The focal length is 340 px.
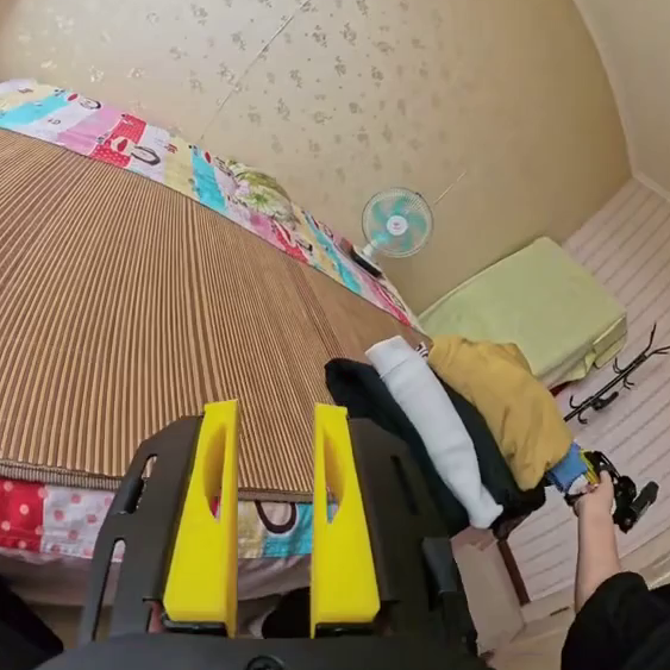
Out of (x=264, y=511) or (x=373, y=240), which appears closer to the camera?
(x=264, y=511)

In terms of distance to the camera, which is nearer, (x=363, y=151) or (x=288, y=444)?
(x=288, y=444)

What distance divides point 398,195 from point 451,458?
1417mm

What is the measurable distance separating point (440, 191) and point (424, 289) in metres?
0.71

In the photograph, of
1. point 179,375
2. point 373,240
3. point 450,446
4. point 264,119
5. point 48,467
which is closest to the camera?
point 48,467

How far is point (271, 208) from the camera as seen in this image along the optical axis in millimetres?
1300

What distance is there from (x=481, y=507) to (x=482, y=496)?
0.68 inches

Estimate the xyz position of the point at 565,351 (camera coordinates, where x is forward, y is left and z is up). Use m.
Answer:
(1.932, -1.488, -0.030)

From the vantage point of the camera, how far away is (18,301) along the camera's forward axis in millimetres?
278

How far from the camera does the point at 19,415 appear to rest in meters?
0.20

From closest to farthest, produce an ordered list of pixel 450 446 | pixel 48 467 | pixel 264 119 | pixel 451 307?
1. pixel 48 467
2. pixel 450 446
3. pixel 264 119
4. pixel 451 307

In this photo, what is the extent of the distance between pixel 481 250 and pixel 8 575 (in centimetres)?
266.1

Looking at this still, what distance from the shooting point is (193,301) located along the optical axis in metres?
0.51

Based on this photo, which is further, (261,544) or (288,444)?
(288,444)

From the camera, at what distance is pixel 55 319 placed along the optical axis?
29.9 centimetres

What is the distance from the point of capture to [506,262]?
7.804 feet

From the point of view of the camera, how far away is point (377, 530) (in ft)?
0.23

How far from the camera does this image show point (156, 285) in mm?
474

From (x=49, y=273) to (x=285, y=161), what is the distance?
56.42 inches

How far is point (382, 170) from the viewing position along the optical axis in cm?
173.8

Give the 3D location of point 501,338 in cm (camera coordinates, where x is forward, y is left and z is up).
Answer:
(214.4, -110.9, 1.7)

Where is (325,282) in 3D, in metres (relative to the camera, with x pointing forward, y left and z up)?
(1.114, 0.029, 0.172)

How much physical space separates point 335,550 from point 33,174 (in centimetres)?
79.5
